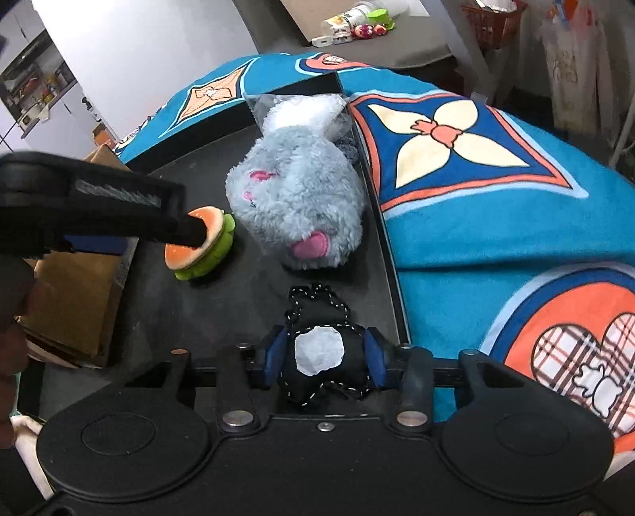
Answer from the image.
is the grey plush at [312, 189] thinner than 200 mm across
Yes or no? yes
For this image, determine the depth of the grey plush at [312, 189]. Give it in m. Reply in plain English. In this image, the depth of the grey plush at [312, 189] is roughly 0.148 m.
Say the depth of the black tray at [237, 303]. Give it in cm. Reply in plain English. The black tray at [237, 303] sits 19.3 cm from the camera.
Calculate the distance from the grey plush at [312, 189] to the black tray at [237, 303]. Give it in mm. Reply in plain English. The 3D distance between the grey plush at [312, 189] and the black tray at [237, 303] comes to 95 mm.
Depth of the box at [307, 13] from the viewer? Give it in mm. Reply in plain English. The z-distance from the camera to the box at [307, 13] is 539 mm.
